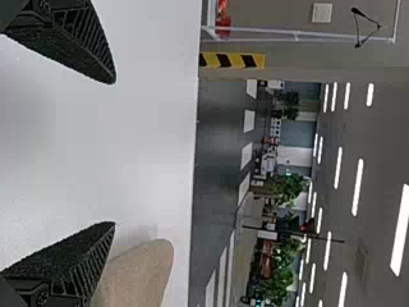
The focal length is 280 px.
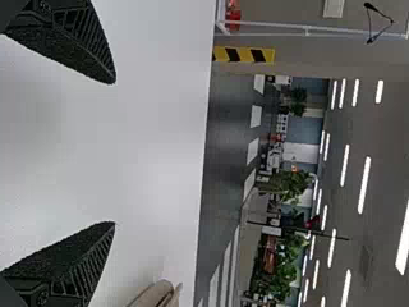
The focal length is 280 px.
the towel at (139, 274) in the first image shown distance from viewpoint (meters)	0.40
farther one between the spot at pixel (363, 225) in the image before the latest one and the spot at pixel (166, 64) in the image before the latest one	spot at pixel (363, 225) in the image before the latest one
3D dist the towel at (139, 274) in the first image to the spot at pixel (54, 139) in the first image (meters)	0.24
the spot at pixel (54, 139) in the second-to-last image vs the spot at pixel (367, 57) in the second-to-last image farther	spot at pixel (367, 57) in the second-to-last image
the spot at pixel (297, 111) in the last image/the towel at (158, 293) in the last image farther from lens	spot at pixel (297, 111) in the last image
